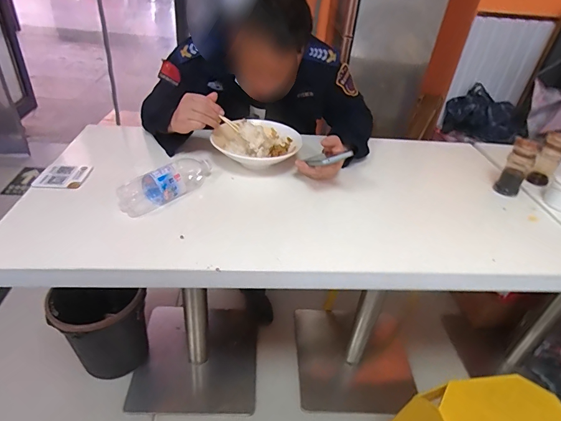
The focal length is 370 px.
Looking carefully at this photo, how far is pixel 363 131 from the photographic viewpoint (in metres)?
1.11

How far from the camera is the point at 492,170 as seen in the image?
1068 mm

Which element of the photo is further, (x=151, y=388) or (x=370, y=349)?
(x=370, y=349)

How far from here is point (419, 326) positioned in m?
1.57

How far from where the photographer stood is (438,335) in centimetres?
153.9

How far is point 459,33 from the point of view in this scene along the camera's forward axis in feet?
5.42

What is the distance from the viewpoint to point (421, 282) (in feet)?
2.28

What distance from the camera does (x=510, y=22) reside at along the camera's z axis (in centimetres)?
170.1

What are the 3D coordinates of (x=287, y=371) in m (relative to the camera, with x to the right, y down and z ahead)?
(0.026, 0.563, 1.291)

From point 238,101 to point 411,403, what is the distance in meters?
0.93

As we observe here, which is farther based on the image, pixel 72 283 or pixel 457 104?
pixel 457 104

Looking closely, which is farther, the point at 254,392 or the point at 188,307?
the point at 254,392

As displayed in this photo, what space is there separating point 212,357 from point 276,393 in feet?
0.86

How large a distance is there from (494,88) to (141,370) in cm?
203.2

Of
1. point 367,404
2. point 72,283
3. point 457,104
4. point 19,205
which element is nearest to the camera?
point 72,283

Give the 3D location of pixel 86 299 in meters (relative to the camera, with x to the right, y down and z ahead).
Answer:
(-0.594, 0.273, 1.126)

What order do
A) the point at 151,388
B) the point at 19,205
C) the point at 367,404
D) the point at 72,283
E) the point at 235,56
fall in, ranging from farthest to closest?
the point at 367,404, the point at 151,388, the point at 235,56, the point at 19,205, the point at 72,283

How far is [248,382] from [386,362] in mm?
681

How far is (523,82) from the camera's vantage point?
185.3cm

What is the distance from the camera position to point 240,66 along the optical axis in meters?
0.99

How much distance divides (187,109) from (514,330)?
1419 mm

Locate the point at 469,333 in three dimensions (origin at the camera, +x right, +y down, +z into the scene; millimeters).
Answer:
(764, 496, 1487)

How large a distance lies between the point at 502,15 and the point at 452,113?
0.46 metres
